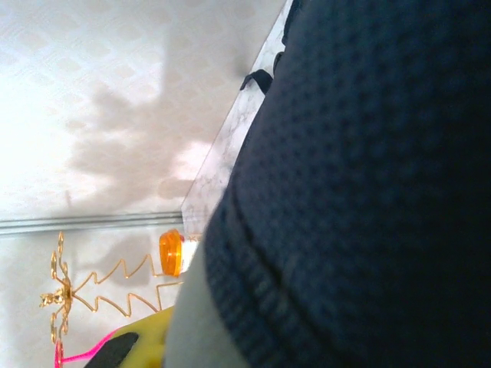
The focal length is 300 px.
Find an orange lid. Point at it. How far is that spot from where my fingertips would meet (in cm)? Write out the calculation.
Where the fingertips would meet: pixel (247, 302), depth: about 9.3 cm
Orange lid: pixel (169, 243), depth: about 58.2 cm
Ahead = object depth - fingertip depth = 58.2 - 9.3 = 48.9 cm
Right of the fingertips: about -14.6 cm
Down from the fingertips: about 7.4 cm
Total distance = sqrt(ahead^2 + right^2 + down^2) = sqrt(48.9^2 + (-14.6)^2 + 7.4^2) = 51.6 cm
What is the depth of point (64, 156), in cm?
57.5
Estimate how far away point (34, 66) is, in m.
0.39
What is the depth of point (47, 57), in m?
0.38
